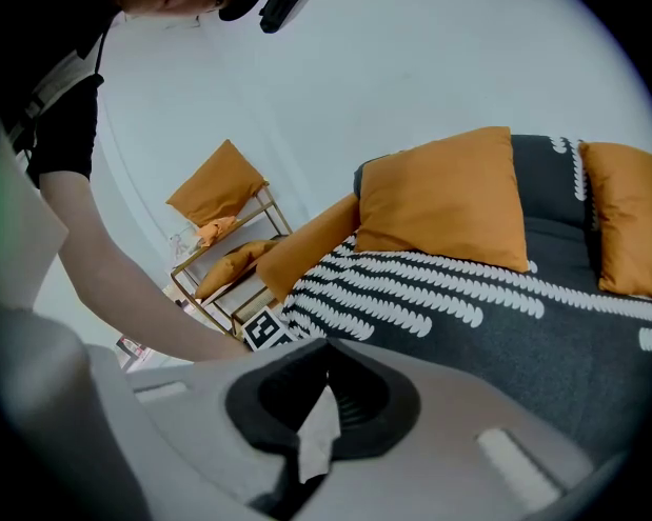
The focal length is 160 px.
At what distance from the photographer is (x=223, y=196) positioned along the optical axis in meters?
0.803

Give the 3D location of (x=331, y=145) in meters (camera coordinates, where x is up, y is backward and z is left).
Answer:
(0.609, -0.720, -0.024)

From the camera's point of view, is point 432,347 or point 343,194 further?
point 343,194

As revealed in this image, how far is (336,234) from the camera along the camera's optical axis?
0.684m

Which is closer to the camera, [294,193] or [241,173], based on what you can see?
[241,173]

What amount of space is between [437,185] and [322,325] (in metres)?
0.483

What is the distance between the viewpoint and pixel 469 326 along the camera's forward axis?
8.72 inches

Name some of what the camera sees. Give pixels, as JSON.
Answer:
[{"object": "plain white wall", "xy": [412, 65]}]

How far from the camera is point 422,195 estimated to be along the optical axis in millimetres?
365

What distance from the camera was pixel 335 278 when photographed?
49.2cm

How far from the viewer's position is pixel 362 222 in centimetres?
54.6

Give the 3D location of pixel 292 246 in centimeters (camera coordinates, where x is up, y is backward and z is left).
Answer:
(5.2, -59.0, 12.9)

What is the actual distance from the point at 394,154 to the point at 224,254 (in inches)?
41.43

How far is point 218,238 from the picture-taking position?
0.699 meters

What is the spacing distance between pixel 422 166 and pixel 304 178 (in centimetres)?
80.6

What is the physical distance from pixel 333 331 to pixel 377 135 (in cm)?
76.7

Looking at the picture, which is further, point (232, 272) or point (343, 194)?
point (343, 194)

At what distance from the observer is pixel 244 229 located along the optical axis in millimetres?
971
